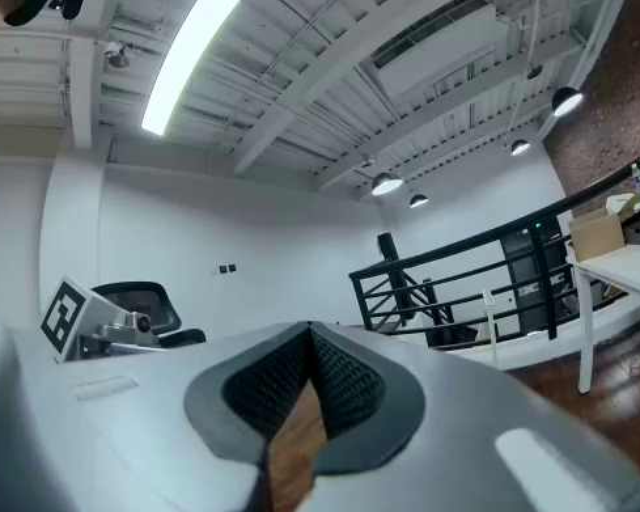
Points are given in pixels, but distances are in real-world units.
| est. distance the spot at pixel <354, 92> to the spot at pixel <221, 221> | 2.38 metres |
| est. distance the spot at pixel <245, 223> to the spot at pixel <251, 261> | 0.54 metres |
| est. distance the spot at pixel <480, 155> to the spot at pixel <289, 81> | 6.05 metres |
| farther object (the spot at pixel <433, 177> | the spot at pixel <354, 92>) | The spot at pixel <433, 177> |
